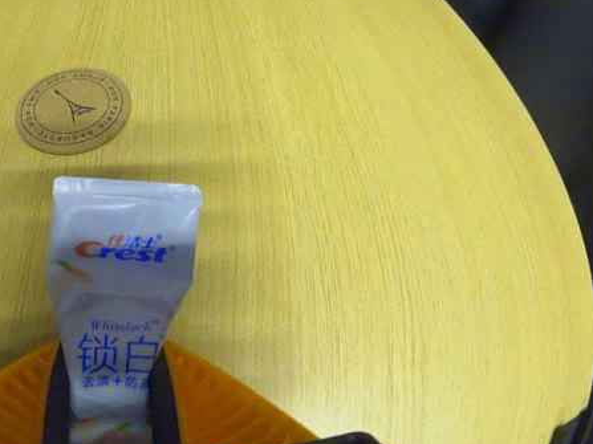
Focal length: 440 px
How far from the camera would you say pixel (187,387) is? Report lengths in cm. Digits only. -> 11.8
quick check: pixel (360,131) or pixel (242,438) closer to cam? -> pixel (242,438)
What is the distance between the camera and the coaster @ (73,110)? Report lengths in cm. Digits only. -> 26.7
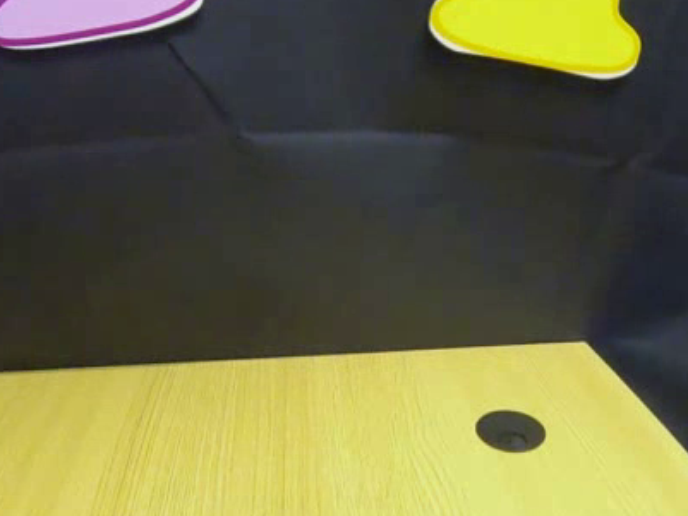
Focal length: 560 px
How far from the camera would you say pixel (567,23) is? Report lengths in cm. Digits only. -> 35.9
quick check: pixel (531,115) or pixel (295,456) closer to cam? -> pixel (295,456)
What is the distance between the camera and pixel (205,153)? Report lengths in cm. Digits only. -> 37.9
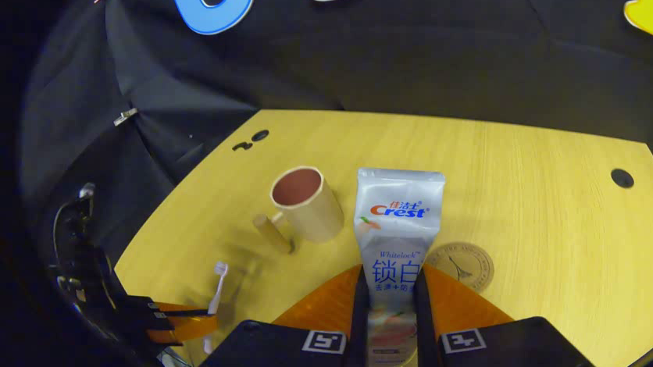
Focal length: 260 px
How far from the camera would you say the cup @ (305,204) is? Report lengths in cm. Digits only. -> 29.4
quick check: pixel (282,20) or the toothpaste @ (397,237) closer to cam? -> toothpaste @ (397,237)
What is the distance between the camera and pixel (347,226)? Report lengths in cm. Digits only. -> 36.5
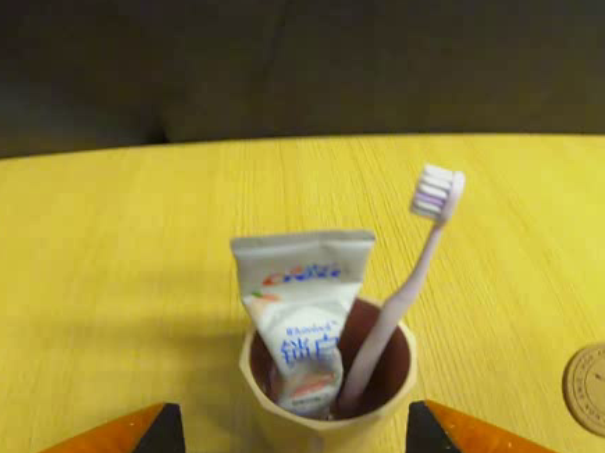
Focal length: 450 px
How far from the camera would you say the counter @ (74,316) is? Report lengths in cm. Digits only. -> 30.0
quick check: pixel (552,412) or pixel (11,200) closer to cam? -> pixel (552,412)
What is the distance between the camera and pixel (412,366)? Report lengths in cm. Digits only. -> 17.7
